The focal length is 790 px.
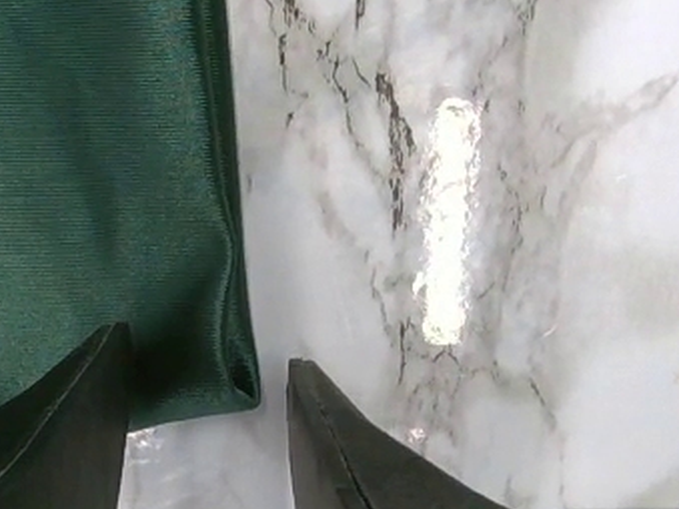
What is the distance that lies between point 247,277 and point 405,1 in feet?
0.20

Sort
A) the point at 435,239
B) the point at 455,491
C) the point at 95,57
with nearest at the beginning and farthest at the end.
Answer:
the point at 455,491, the point at 95,57, the point at 435,239

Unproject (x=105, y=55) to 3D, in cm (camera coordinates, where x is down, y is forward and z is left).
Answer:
(-3.7, 14.2, 4.3)

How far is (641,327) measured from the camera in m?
0.17

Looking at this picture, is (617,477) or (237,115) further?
(617,477)

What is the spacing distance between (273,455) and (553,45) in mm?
101

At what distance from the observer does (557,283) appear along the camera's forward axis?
6.57 inches

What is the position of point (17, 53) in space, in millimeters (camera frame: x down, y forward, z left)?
(-38, 141, 60)

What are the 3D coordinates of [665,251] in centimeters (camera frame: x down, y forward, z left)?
(0.0, 16.7, -6.5)

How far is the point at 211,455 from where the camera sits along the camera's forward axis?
16.8 cm

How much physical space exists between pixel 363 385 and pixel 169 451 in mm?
45

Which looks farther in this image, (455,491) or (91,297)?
(91,297)

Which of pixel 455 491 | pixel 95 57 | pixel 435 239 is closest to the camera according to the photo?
pixel 455 491

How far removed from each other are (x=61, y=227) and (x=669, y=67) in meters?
0.12

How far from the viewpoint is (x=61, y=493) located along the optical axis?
0.09 meters

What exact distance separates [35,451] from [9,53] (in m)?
0.08

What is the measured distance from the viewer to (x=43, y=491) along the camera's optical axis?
0.09 m

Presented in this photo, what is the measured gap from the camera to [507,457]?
0.17 m

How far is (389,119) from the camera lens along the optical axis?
0.511 ft

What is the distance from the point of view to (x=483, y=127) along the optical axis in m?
0.16

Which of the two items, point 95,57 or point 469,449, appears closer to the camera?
point 95,57

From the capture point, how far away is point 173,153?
146mm

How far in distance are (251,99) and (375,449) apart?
8.0 cm
